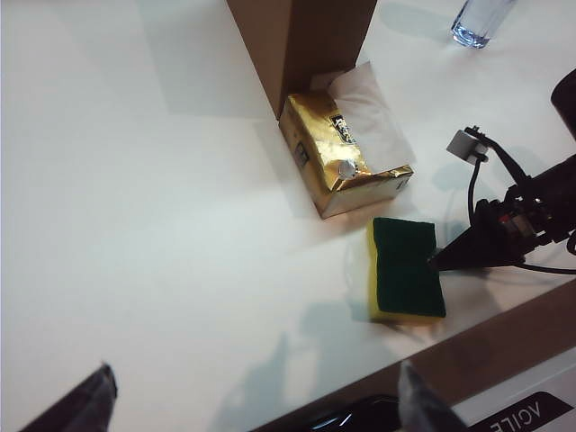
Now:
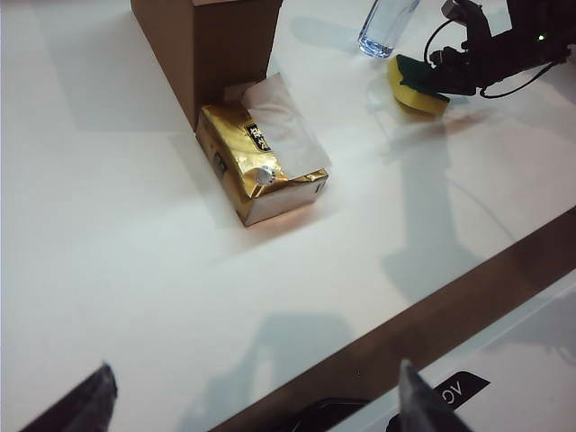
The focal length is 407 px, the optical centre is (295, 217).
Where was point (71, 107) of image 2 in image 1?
[165, 90]
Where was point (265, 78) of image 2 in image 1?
[354, 67]
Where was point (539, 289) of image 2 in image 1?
out of view
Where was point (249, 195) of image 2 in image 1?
[330, 188]
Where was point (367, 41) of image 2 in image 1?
[461, 30]
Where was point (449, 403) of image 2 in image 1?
[526, 424]
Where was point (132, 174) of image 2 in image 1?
[217, 158]
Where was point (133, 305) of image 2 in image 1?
[212, 286]
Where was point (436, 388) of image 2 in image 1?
[510, 406]
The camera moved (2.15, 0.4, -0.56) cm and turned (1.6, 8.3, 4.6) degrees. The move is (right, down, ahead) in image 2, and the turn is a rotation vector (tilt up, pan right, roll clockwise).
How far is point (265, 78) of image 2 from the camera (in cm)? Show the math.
In image 1: (354, 67)
Lens distortion: small
Without the rotation = (354, 67) rotated by (-1.6, -8.3, -4.6) degrees = (283, 79)
Parallax in x = 283 - 265 = 18 px
Pixels from centre = 283 - 295 = -12 px
Depth = (focal length × move right - pixels from centre × move ahead) / parallax = (407 × 2.15 - (-12) × (-0.56)) / 18 = (875.05 - 6.72) / 18 = 868.33 / 18 = 48.2 cm
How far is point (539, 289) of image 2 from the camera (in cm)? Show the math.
In image 1: out of view, so can't triangulate
Depth ≈ 53.8 cm
